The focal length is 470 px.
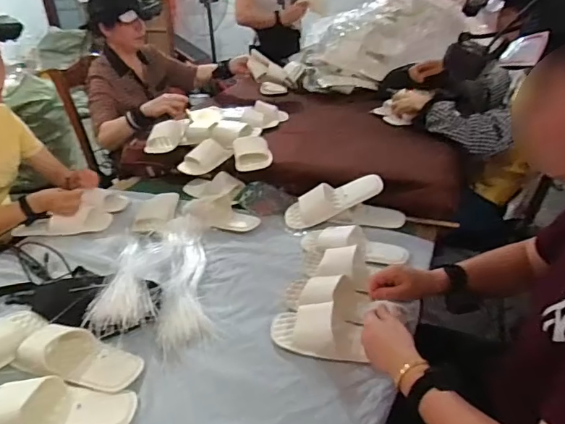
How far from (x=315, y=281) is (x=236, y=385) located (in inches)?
9.93

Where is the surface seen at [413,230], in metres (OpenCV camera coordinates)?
(0.304, 0.048, 1.123)

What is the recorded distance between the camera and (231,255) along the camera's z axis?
103.5cm

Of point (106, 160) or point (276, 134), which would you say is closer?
point (276, 134)

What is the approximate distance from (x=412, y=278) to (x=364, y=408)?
0.774 feet

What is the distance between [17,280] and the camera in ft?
3.067

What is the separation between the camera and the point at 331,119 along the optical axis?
1446mm

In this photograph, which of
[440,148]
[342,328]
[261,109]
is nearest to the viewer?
[342,328]

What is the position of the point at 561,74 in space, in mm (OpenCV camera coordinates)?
(279, -135, 506)

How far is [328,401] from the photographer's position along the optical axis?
67.1 centimetres

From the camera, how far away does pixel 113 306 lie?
2.572 ft

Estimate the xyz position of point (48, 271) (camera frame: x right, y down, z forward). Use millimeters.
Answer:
(-520, 135, 995)

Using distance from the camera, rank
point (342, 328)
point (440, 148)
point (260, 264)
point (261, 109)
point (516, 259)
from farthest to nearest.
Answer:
1. point (261, 109)
2. point (440, 148)
3. point (260, 264)
4. point (516, 259)
5. point (342, 328)

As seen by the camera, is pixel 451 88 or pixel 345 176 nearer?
pixel 345 176

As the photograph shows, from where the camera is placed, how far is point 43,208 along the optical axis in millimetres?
1121

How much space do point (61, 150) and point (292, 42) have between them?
136.0 centimetres

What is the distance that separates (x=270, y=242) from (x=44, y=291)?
0.493m

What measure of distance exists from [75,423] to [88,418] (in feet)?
0.062

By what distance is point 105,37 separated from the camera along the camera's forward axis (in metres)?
1.538

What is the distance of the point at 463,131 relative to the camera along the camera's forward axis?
123.3cm

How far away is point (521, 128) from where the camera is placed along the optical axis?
58.2 cm

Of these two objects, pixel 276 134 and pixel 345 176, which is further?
pixel 276 134

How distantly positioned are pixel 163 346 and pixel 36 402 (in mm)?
213
